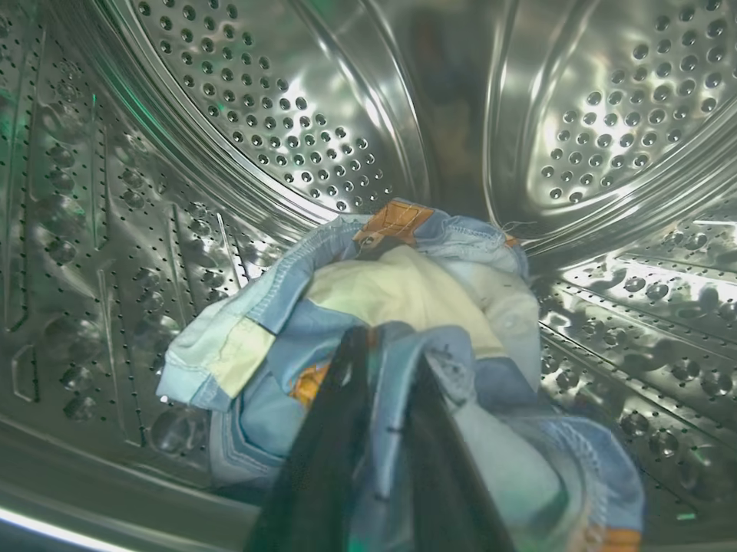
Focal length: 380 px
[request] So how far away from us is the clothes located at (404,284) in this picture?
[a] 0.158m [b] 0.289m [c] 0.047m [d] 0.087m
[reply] [a] 0.158m
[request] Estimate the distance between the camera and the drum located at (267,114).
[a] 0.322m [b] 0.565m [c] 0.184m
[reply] [a] 0.322m
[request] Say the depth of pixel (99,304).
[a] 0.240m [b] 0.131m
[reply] [a] 0.240m
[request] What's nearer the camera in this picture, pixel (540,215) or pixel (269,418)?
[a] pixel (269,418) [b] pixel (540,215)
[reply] [a] pixel (269,418)
